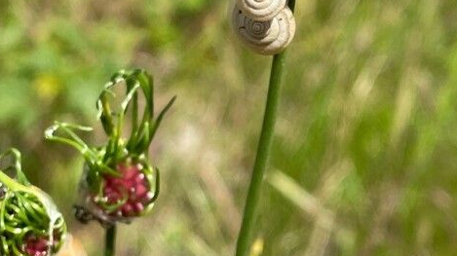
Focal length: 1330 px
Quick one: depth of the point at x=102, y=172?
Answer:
30.9 cm
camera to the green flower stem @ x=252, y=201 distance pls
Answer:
28.8 cm
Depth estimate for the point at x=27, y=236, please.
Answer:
28.8 cm
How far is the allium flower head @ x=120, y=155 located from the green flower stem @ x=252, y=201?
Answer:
3.7 cm
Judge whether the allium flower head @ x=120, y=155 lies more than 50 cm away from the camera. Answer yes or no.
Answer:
no
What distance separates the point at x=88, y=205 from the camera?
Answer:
31.5 cm
